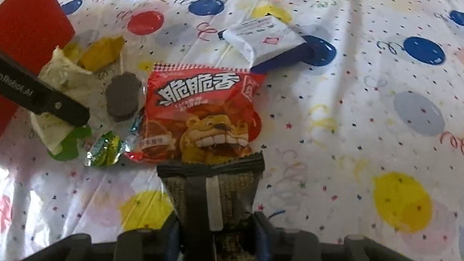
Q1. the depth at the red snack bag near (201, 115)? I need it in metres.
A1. Approximately 0.20m.

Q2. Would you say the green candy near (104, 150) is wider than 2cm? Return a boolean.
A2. true

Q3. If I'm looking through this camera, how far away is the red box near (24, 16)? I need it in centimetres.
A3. 26cm, roughly.

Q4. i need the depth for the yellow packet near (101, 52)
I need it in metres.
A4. That's 0.28m.

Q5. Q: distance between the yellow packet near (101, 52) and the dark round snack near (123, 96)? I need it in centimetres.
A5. That's roughly 6cm.

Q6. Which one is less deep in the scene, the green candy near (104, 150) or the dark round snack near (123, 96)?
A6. The green candy sits closer.

